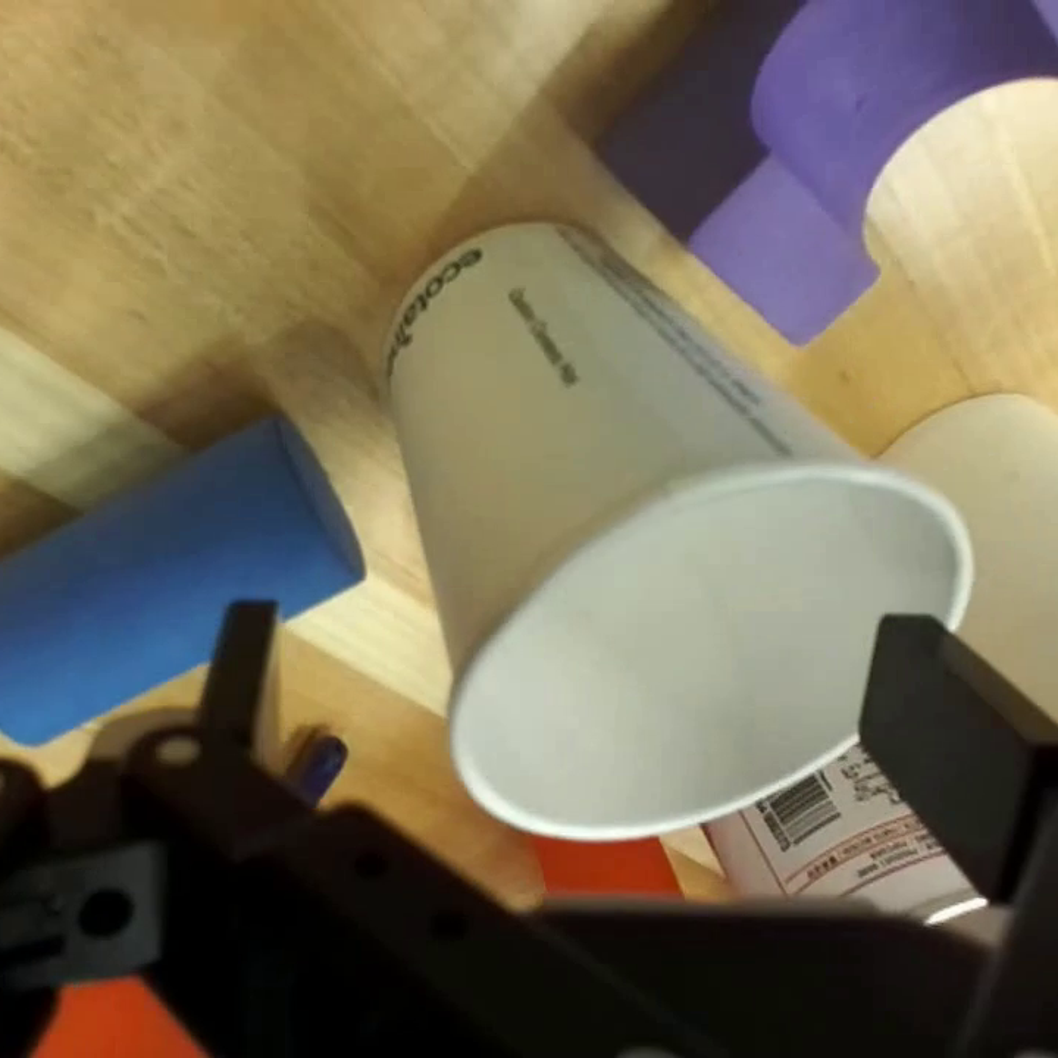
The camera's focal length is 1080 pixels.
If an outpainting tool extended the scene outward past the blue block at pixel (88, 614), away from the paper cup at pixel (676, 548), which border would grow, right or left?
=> left
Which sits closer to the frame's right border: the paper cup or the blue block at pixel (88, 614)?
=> the paper cup
